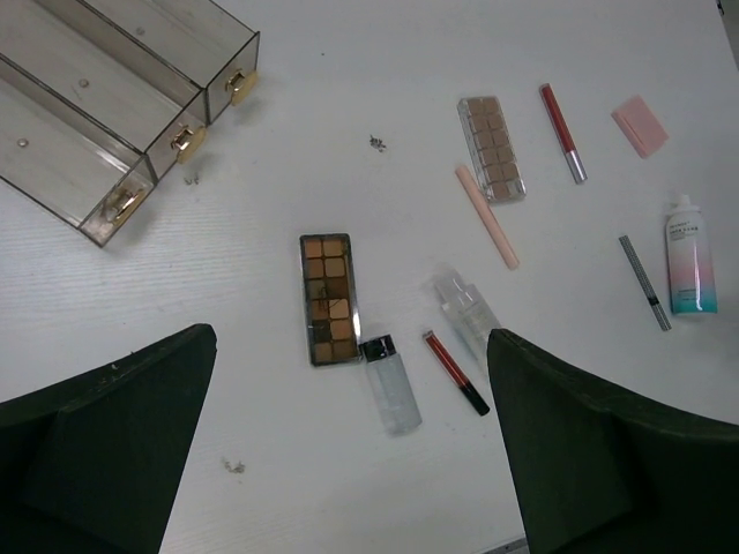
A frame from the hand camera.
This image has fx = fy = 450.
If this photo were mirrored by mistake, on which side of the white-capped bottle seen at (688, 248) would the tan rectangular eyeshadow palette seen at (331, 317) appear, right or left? right
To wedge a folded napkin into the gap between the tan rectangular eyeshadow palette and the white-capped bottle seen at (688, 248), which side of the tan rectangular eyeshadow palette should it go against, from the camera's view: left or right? right
